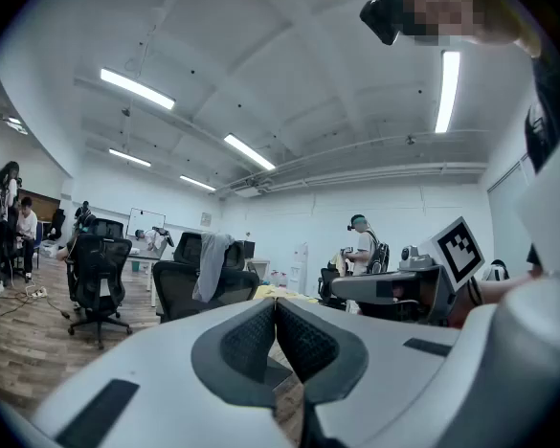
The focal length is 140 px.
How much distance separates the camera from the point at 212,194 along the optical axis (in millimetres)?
5466

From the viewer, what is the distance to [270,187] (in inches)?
156.21

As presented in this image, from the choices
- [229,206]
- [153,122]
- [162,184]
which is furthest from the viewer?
[229,206]

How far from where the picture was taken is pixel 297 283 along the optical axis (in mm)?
3280

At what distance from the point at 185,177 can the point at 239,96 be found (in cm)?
290.2

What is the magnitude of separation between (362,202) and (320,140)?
179.8 cm

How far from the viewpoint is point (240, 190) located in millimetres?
4458

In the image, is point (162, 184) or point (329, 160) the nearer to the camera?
point (329, 160)

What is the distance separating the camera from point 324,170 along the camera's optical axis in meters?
3.389

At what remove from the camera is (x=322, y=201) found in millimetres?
3608

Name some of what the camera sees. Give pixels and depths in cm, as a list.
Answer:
- garment (208, 263): 49.6 cm

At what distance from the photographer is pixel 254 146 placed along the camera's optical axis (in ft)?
11.307

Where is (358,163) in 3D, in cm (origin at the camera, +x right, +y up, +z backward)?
(182.6, 140.6, -300.8)

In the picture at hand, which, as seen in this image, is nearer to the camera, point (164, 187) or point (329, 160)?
point (329, 160)

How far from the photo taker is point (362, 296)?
0.145m

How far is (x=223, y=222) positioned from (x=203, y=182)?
1.816m

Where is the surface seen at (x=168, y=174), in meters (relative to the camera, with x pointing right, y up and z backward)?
(-3.663, 1.655, -3.921)

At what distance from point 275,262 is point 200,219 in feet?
10.985
